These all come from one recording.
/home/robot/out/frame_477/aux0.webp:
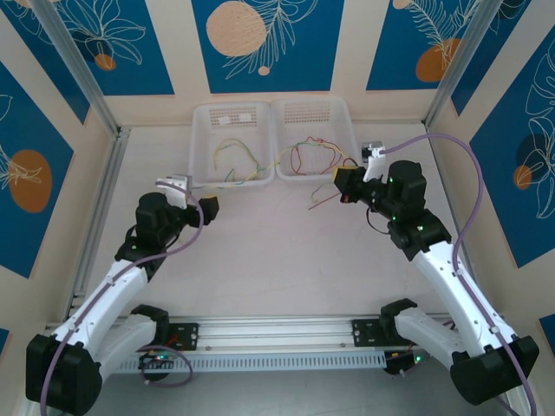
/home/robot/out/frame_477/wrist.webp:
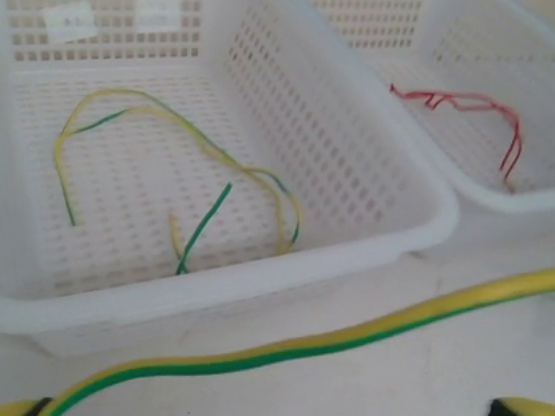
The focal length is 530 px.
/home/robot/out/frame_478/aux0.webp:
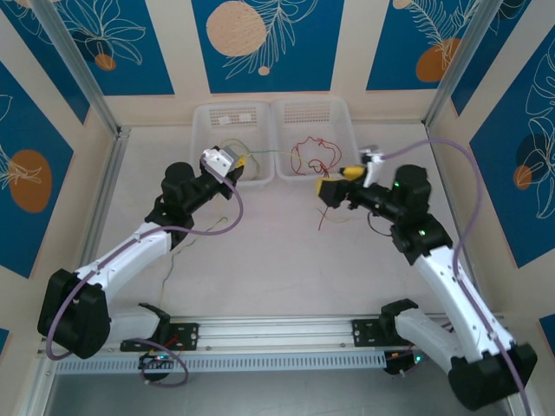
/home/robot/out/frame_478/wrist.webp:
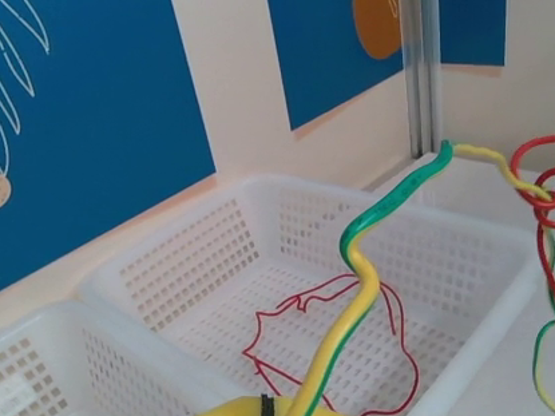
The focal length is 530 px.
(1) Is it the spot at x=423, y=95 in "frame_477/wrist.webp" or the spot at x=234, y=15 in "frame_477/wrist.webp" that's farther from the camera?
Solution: spot at x=423, y=95 in "frame_477/wrist.webp"
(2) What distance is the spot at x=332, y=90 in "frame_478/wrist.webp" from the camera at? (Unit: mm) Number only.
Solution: 709
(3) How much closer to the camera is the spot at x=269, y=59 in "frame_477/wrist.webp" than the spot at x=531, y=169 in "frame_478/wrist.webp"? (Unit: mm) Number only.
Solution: 327
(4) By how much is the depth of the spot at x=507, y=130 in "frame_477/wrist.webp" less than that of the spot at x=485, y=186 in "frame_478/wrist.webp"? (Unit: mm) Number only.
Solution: 162
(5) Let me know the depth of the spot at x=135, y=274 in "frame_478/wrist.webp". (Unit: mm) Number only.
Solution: 527
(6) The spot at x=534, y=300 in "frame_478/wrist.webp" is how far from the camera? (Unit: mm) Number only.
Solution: 509
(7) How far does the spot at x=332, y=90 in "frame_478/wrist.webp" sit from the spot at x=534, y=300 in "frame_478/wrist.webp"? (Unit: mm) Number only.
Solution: 361
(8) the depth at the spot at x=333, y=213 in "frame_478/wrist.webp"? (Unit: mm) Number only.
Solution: 558
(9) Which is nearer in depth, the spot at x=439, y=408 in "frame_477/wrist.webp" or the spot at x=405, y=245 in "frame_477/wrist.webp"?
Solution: spot at x=405, y=245 in "frame_477/wrist.webp"
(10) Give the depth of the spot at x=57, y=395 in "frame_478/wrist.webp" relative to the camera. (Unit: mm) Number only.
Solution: 466
